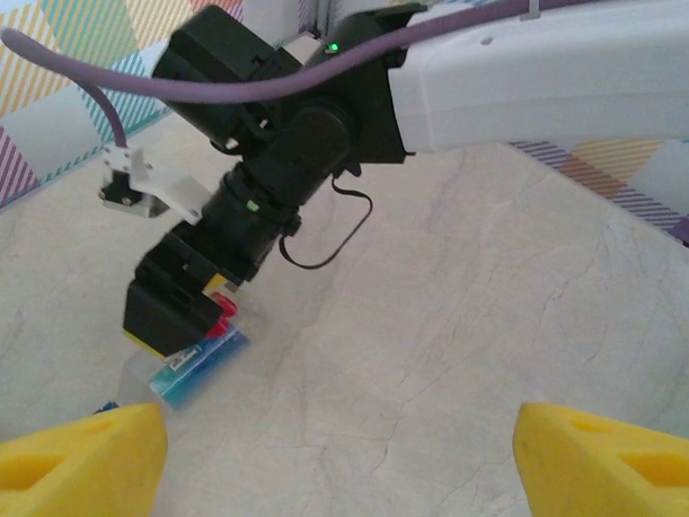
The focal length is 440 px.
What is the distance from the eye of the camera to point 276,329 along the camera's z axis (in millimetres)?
437

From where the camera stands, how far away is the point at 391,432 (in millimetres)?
396

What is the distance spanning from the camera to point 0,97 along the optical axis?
43.3cm

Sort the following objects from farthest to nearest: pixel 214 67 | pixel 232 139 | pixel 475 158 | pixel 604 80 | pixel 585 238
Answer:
1. pixel 475 158
2. pixel 585 238
3. pixel 232 139
4. pixel 214 67
5. pixel 604 80

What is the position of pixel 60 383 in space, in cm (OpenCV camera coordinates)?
(-25.2, 11.0, 38.4)

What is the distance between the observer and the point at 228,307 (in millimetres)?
408

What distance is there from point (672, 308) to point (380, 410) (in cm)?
36.8

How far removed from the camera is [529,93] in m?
0.194

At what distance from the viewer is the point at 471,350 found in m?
0.450

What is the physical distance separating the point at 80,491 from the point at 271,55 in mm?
254

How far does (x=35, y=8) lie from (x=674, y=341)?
73.9 cm

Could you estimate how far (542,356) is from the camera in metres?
0.456

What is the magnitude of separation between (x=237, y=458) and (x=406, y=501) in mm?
146

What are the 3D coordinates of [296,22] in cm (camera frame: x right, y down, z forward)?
(-8.1, -39.4, 73.3)

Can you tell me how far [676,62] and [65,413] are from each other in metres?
0.463

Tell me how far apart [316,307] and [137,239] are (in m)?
0.209

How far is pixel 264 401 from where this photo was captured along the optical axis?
1.303 ft

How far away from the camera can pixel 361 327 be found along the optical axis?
1.472ft

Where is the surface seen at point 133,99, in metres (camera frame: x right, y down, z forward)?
(-0.270, -0.203, 0.559)

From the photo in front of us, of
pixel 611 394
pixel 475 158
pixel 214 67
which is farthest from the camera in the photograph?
pixel 475 158

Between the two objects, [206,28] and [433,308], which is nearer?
[206,28]

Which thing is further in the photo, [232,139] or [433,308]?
[433,308]

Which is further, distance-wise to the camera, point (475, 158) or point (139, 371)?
point (475, 158)
